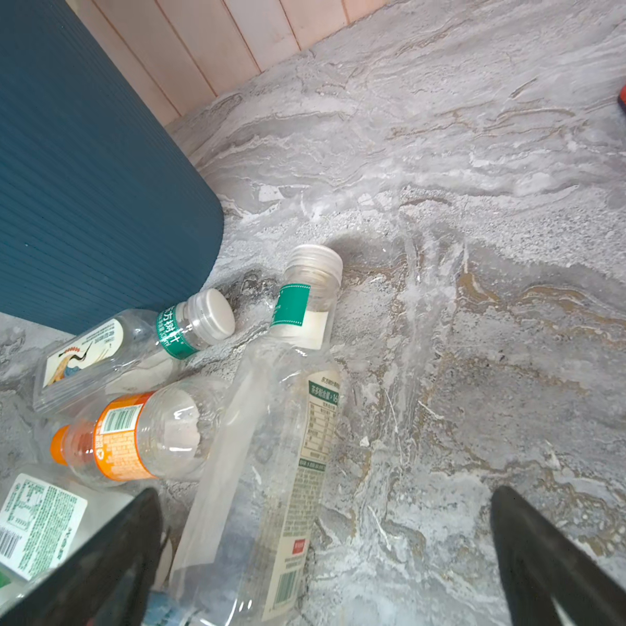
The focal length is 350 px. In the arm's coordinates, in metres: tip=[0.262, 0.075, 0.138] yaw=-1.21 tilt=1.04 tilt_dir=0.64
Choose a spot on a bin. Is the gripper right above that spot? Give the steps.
Bin: pixel (10, 162)
Spot straight below the gripper: (416, 509)
Gap right in the image ≈ -0.175 m
Gap up in the image ≈ 0.166 m
Image right, in the arm's axes = (cos(yaw), sin(yaw)) = (cos(-1.21), sin(-1.21)) = (0.353, -0.936)
Image up, in the arm's axes = (-sin(yaw), cos(yaw)) = (0.936, 0.353)
Move = gap right × image right + gap up × image up = -0.175 × (0.353, -0.936) + 0.166 × (0.936, 0.353) = (0.094, 0.222) m
Target = tip + move = (0.262, 0.075) + (0.094, 0.222) = (0.356, 0.297) m
Length of the move = √(0.094² + 0.222²) = 0.241 m
Lined up (within 0.02 m)? 0.241 ≥ 0.02, so no
